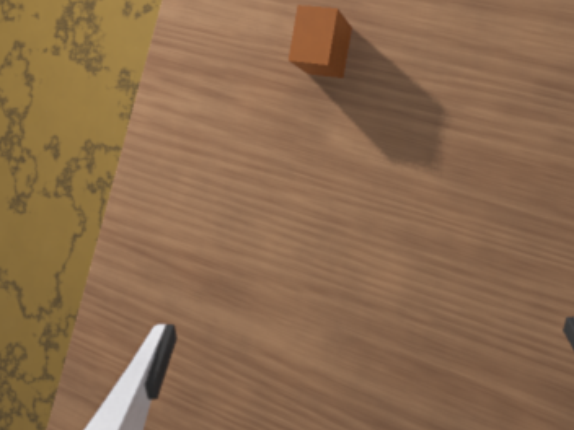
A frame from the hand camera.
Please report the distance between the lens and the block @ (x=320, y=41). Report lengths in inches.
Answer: 14.6
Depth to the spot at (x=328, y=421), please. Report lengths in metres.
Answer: 0.423
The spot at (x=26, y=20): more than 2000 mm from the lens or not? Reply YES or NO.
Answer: NO.
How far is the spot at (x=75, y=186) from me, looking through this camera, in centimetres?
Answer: 144.7
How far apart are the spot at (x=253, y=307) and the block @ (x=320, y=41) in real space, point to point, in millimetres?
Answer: 218
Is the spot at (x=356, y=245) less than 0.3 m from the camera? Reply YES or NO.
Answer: NO.
